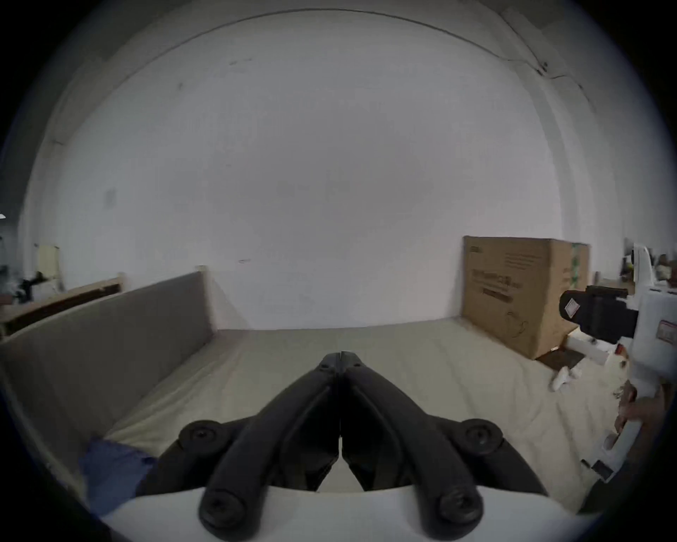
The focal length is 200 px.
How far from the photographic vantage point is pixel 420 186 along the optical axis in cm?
98.3

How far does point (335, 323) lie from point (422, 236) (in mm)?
670

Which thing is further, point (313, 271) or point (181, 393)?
point (313, 271)

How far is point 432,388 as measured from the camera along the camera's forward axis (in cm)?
52.2

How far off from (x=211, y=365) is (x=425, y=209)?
128.3cm

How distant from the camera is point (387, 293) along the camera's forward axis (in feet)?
3.47

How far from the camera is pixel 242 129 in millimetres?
884

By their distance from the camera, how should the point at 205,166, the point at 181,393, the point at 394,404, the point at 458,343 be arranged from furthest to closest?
the point at 205,166 > the point at 458,343 > the point at 181,393 > the point at 394,404

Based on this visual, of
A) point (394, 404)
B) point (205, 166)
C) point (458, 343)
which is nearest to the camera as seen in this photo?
point (394, 404)

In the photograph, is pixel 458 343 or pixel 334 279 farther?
pixel 334 279

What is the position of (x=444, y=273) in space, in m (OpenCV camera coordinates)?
(0.611, 0.010, 1.059)

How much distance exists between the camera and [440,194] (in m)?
0.99

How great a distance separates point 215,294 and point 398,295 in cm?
103.9

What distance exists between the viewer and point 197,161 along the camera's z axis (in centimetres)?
89.4

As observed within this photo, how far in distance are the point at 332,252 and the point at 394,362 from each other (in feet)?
1.97

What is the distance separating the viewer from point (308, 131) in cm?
91.2

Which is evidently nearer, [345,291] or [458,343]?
[458,343]

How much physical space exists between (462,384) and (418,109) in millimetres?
1428

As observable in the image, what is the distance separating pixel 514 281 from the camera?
26.07 inches

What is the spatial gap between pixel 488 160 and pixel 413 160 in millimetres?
594

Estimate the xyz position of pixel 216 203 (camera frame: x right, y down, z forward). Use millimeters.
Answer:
(-682, -381, 946)

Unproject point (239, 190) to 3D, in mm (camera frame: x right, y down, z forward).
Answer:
(-534, -443, 943)

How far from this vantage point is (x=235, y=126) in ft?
2.88
